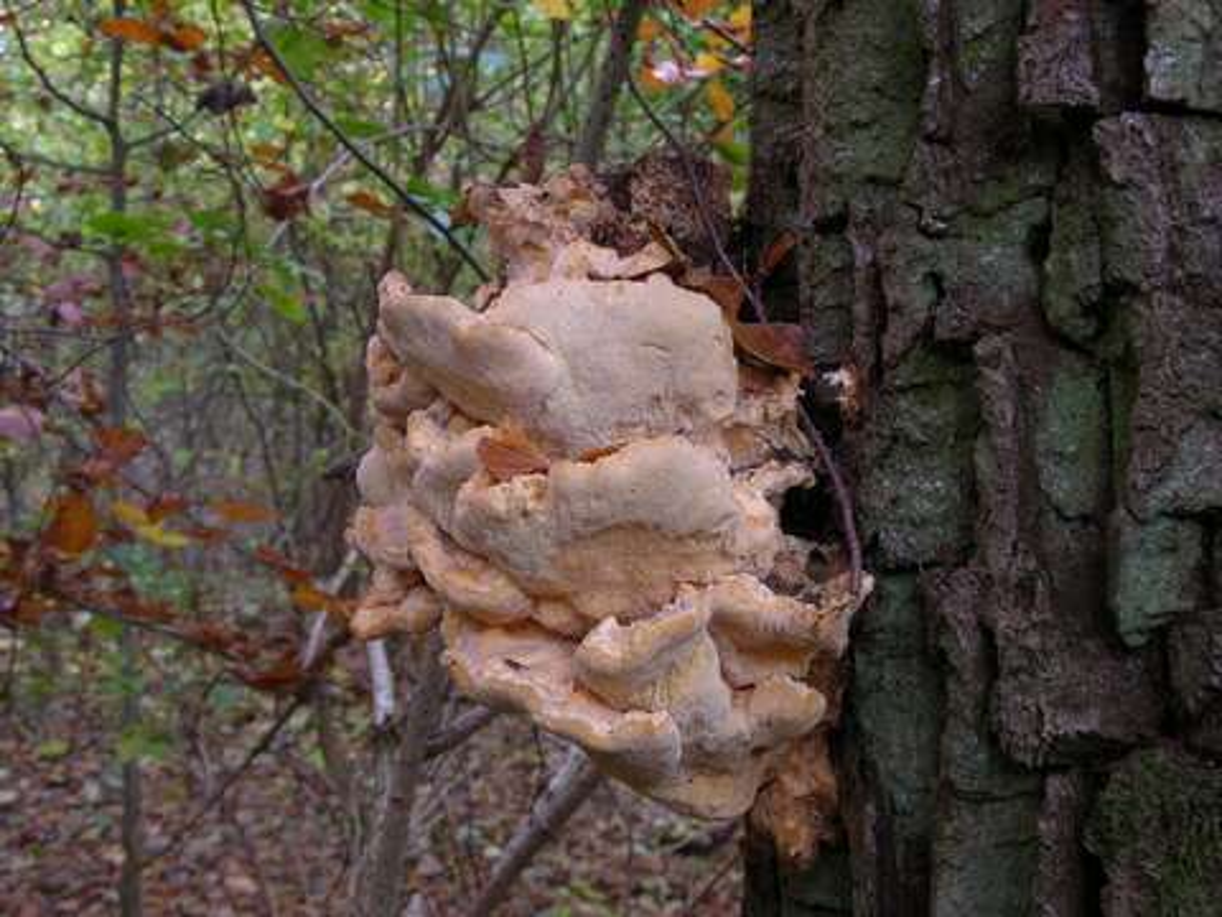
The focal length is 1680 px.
For this image, determine the depth of the thin branch at 765,317.

~0.897 m

Estimate how far from the lens the shelf mushroom at 599,505 is.

~0.794 m

Which is closer: the green leaf at 136,233, the brown dead leaf at 775,345?

the brown dead leaf

For a 0.1 m opening, is the shelf mushroom at 599,505 narrow enough? Write 1 for yes and 0 for no.

0

